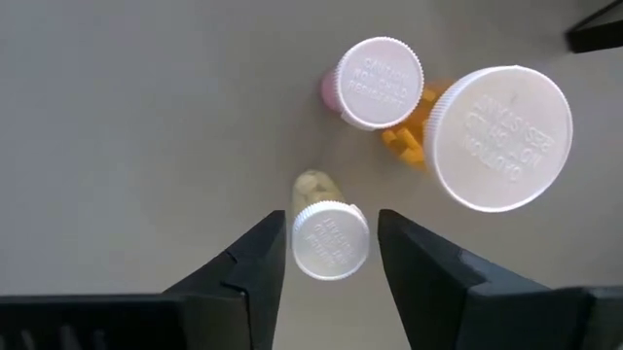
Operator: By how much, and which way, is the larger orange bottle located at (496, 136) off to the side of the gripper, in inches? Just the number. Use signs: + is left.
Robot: -1.8
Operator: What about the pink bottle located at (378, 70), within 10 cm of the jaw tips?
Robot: Yes.
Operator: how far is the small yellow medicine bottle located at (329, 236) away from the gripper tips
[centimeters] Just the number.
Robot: 1.1
